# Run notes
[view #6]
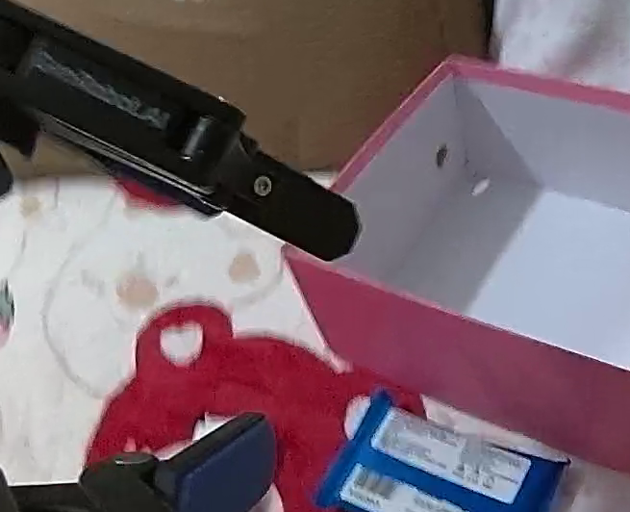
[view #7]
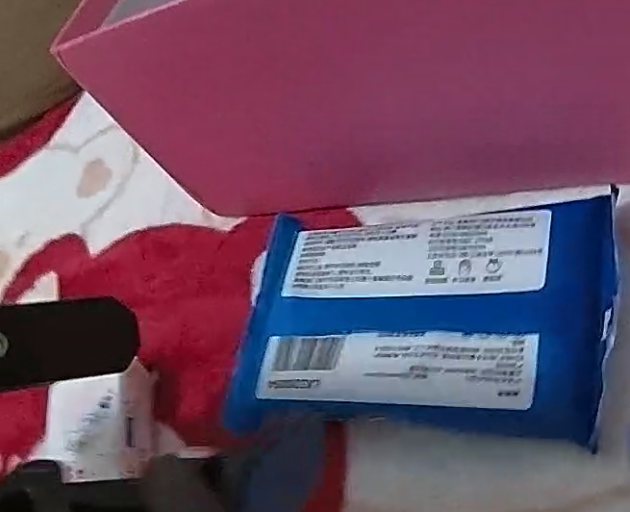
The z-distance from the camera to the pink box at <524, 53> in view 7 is 187 mm.
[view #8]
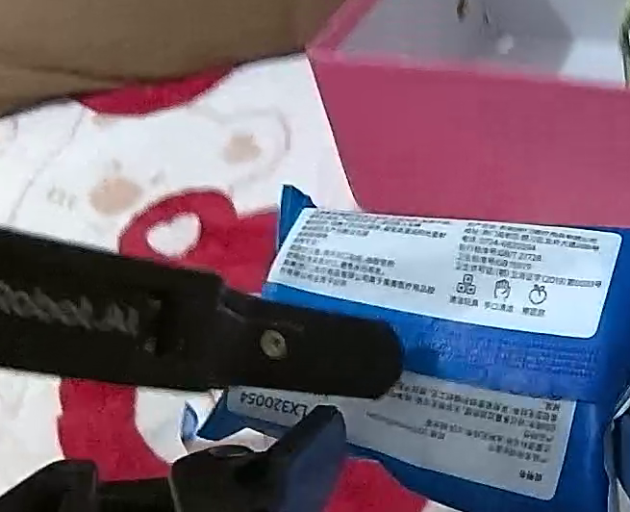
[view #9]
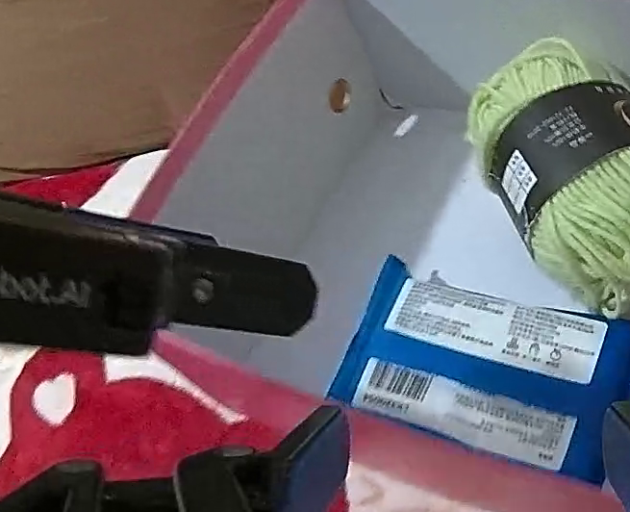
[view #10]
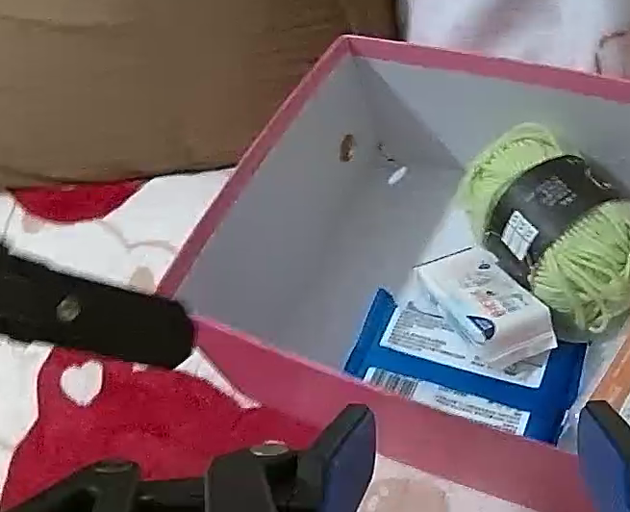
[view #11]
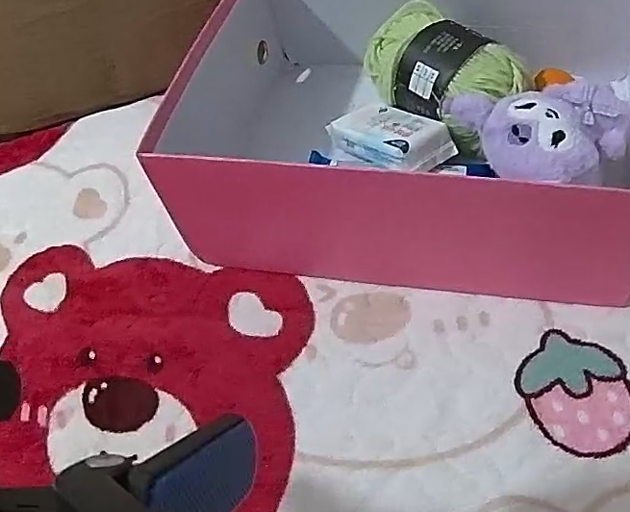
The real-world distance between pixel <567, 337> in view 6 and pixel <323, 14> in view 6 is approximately 307 mm.
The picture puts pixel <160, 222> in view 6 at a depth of 643 mm.
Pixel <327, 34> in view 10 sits 458 mm from the camera.
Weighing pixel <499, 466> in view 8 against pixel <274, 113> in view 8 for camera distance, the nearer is pixel <499, 466> in view 8.
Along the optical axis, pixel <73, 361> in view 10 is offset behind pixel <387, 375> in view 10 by 111 mm.
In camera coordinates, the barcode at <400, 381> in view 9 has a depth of 291 mm.
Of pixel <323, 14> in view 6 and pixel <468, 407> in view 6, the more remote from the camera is pixel <323, 14> in view 6.
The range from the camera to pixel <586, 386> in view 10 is 347 mm.
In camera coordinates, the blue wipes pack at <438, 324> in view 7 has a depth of 210 mm.
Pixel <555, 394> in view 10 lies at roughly 353 mm from the camera.
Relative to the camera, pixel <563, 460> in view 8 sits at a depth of 127 mm.
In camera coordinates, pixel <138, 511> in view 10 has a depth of 88 mm.
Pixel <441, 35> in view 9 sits 346 mm from the camera.
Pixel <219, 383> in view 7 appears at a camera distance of 266 mm.
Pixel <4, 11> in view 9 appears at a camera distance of 467 mm.
